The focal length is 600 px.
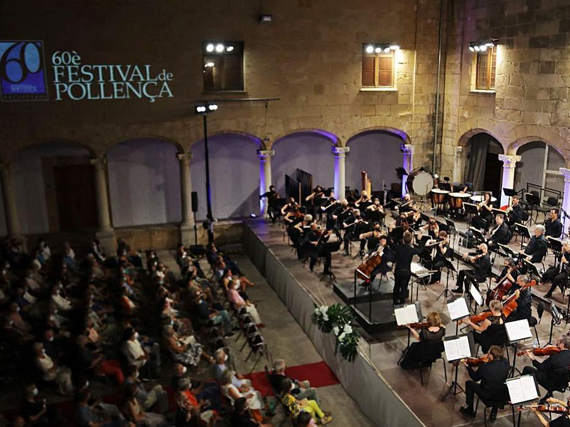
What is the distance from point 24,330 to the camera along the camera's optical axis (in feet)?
38.6

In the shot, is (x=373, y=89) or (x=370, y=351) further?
(x=373, y=89)

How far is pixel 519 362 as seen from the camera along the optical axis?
10012 millimetres

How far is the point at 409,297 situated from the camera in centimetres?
1275

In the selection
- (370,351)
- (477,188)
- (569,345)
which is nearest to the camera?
(569,345)

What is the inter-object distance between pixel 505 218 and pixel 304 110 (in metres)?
7.35

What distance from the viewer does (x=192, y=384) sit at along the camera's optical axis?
31.4ft

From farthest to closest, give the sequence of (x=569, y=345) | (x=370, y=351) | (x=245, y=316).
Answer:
(x=245, y=316)
(x=370, y=351)
(x=569, y=345)

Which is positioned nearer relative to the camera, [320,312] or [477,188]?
[320,312]

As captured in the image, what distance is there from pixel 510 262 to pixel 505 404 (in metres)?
3.52

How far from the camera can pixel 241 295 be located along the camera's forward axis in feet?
43.7

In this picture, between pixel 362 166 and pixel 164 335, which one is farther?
pixel 362 166

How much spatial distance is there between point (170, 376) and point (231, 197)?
31.6ft

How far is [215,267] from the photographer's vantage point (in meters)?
14.1

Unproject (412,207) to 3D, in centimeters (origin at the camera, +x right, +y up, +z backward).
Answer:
(342, 17, -1586)

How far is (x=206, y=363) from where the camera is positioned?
11891 millimetres

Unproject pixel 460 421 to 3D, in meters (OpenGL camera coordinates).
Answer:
(2.53, -3.00, -8.49)

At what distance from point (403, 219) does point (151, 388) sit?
6.99m

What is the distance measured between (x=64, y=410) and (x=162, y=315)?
2.44 metres

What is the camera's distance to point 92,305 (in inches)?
477

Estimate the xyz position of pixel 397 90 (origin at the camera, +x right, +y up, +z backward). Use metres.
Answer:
(3.66, 4.02, -19.30)

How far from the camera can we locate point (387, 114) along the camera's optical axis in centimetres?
1946

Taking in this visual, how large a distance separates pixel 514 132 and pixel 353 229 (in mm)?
5691
